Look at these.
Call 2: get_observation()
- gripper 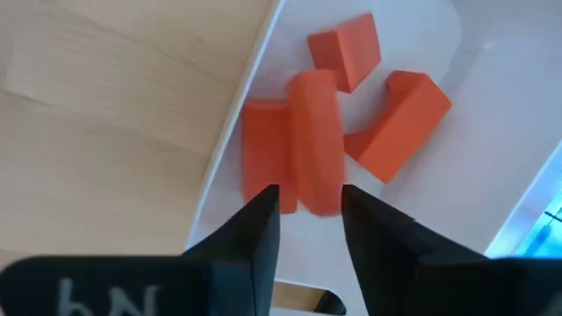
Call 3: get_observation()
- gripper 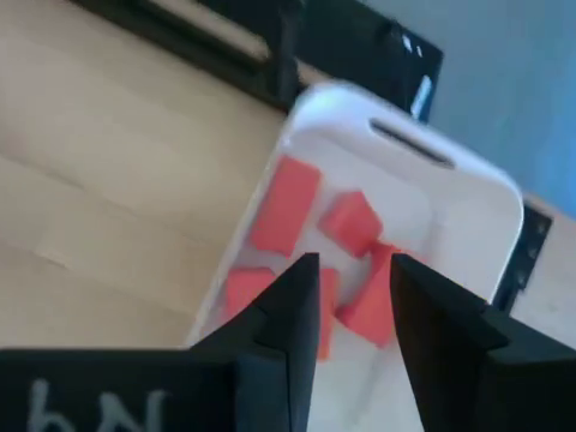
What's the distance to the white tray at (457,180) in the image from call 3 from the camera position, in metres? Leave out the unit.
0.234
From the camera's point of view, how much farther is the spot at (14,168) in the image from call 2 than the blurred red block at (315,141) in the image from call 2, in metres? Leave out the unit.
0.029
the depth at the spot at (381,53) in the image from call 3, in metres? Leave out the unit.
0.273
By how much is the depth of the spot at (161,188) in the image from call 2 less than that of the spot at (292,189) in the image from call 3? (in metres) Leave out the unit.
0.067
